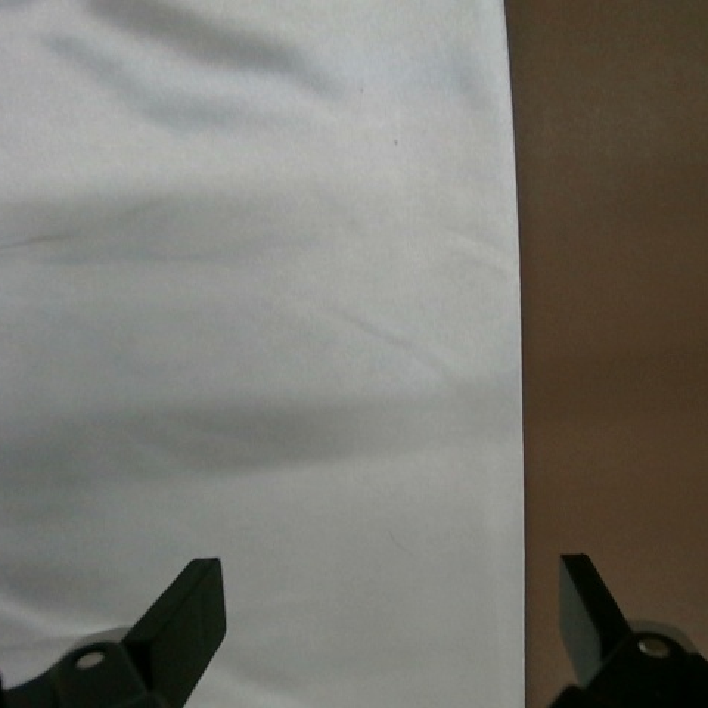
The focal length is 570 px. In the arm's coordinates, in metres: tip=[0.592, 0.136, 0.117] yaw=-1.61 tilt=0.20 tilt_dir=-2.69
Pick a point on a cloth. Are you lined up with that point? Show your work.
Cloth: at (239, 273)
Spot straight below the gripper: (382, 411)
Error right in the picture ≈ -0.059 m
Error up in the picture ≈ 0.069 m
Picture right, in the arm's axes = (cos(yaw), sin(yaw)) = (cos(-1.61), sin(-1.61)) = (-0.039, -0.999)
Picture up, in the arm's axes = (-sin(yaw), cos(yaw)) = (0.999, -0.039)
Move = error right · picture right + error up · picture up = -0.059 · (-0.039, -0.999) + 0.069 · (0.999, -0.039) = (0.071, 0.056) m
Target = tip + move = (0.592, 0.136) + (0.071, 0.056) = (0.663, 0.192) m
Distance to move = √(0.071² + 0.056²) = 0.090 m
Lined up (within 0.02 m)? 0.090 ≥ 0.02, so no
